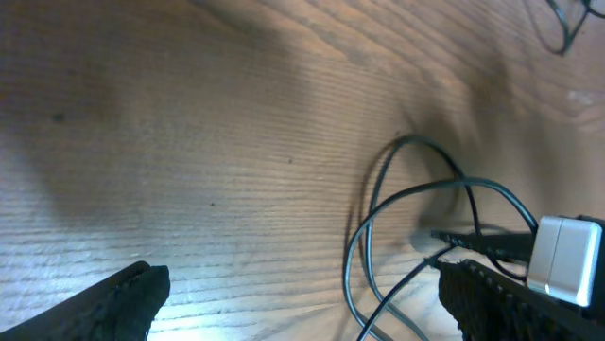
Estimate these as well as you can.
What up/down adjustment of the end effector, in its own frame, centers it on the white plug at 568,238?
down by 29 millimeters
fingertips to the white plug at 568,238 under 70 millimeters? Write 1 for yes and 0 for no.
0
